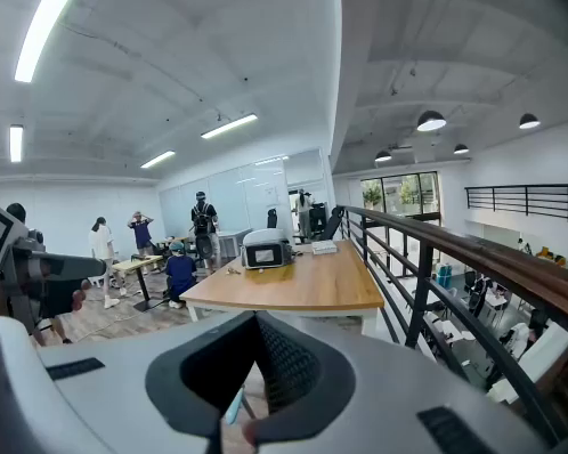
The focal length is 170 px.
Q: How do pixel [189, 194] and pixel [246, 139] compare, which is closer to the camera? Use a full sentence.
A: Of pixel [246, 139] and pixel [189, 194], the one nearer the lens is pixel [246, 139].
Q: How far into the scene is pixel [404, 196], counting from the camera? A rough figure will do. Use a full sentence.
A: Pixel [404, 196] has a depth from the camera of 578 cm.
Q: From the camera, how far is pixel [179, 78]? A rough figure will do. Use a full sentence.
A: From the lens, pixel [179, 78] is about 209 cm away.
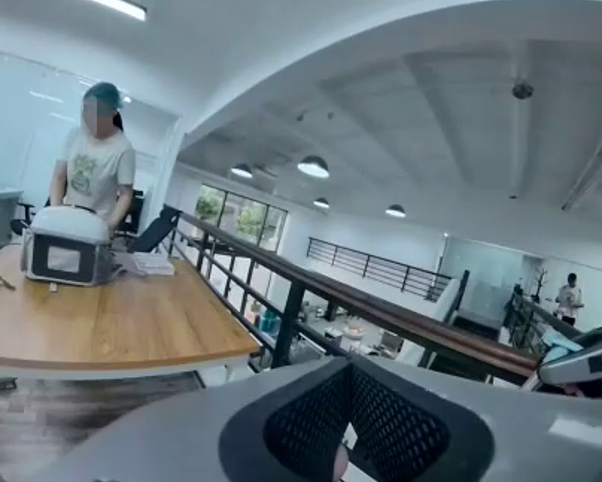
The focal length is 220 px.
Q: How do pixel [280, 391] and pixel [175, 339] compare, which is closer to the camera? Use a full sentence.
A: Of pixel [175, 339] and pixel [280, 391], the one nearer the lens is pixel [280, 391].
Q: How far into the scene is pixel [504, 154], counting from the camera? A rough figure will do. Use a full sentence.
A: Pixel [504, 154] has a depth from the camera of 298 cm.
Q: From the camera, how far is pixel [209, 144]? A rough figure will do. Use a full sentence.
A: From the lens, pixel [209, 144] is about 580 cm away.
